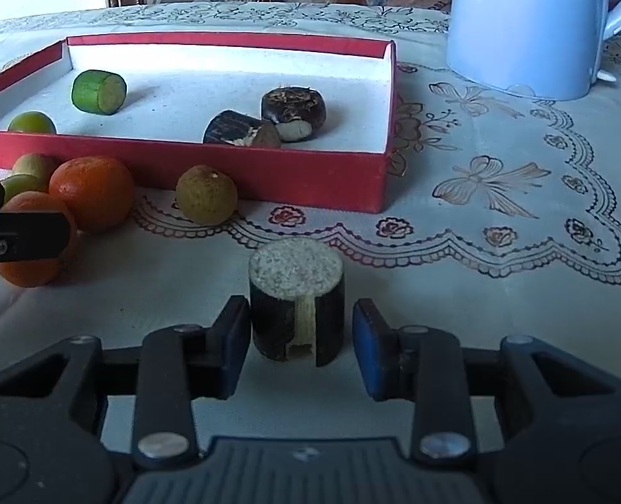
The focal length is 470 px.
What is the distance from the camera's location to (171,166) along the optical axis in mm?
236

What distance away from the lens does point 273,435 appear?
0.14m

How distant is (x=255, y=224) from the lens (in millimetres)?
234

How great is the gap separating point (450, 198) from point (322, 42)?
195mm

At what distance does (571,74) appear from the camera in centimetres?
36.0

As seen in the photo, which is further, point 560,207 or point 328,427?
point 560,207

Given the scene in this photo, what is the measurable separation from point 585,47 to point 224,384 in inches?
16.36

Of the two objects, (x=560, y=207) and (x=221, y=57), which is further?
(x=221, y=57)

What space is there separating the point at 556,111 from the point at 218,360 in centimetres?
36.1

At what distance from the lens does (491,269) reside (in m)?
0.21

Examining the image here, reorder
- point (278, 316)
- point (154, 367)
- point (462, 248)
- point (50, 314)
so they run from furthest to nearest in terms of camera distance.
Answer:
point (462, 248) → point (50, 314) → point (278, 316) → point (154, 367)

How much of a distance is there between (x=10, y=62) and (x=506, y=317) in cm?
57.3

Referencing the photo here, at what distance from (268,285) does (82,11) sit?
750 mm

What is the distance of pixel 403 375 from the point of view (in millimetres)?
99

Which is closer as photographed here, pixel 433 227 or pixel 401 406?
pixel 401 406

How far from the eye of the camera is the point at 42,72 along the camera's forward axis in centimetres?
37.2

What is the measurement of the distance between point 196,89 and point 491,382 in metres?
0.34

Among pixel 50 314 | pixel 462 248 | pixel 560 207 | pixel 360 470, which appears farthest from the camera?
pixel 560 207

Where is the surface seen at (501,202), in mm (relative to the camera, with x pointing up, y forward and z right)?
(25, 244, 103)

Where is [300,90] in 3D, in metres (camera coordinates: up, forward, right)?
(0.102, 0.293, -0.006)

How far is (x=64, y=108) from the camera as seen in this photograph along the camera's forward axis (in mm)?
342

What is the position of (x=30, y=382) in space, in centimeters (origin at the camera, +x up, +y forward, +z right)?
(-2.5, 7.4, -5.0)

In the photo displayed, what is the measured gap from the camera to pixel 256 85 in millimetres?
362
